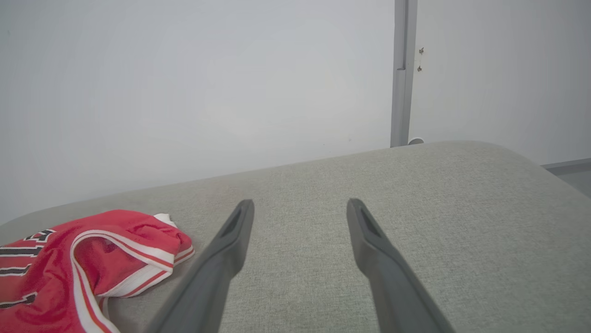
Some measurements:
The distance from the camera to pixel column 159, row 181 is 61.0 centimeters.
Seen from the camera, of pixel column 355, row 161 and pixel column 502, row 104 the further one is pixel column 502, row 104.
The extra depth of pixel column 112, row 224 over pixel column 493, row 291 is 6.9 centimeters.
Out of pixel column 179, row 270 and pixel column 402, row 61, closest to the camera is pixel column 179, row 270.
